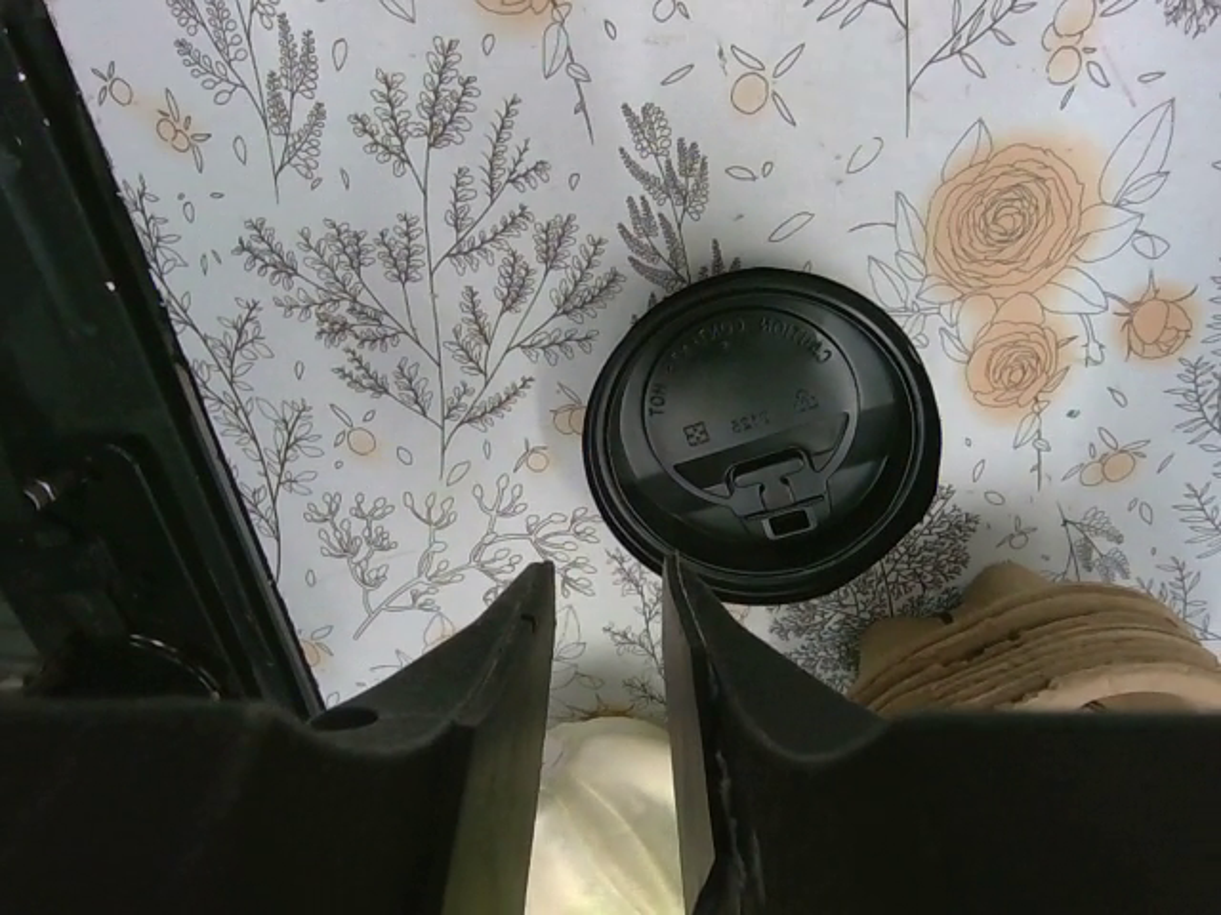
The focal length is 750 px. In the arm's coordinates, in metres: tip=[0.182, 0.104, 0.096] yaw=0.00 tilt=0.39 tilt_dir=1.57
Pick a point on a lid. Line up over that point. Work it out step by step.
Lid: pixel (765, 433)
Spot straight below the gripper: (607, 430)
Offset right in the picture: about 0.044 m
Offset up in the picture: about -0.003 m
Picture right, in the arm's axes = (cos(yaw), sin(yaw)) = (cos(0.00), sin(0.00)) = (1.000, 0.000)
Picture up, in the arm's axes = (-sin(yaw), cos(yaw)) = (0.000, 1.000)
Move = offset right * picture right + offset up * picture up = 0.044 * (1.000, 0.000) + (-0.003) * (0.000, 1.000) = (0.044, -0.003) m
Goal = tip + move = (0.182, 0.104) + (0.044, -0.003) = (0.226, 0.101) m
Distance to move = sqrt(0.044^2 + (-0.003)^2) = 0.044 m
Lined up to begin with (within 0.02 m)? 0.044 >= 0.02, so no
